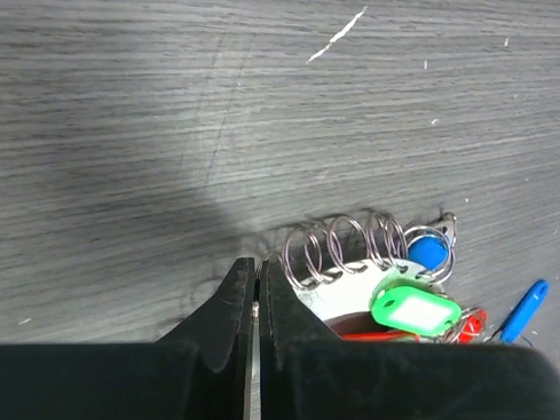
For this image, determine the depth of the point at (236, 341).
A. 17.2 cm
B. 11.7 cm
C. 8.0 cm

C

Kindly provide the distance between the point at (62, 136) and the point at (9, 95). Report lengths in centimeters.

1.5 cm

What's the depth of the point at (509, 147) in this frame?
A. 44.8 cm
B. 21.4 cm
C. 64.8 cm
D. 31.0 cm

B

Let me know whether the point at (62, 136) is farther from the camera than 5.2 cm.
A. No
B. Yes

B

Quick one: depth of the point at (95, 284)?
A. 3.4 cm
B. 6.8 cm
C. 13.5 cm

C

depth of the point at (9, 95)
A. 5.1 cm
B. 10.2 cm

B

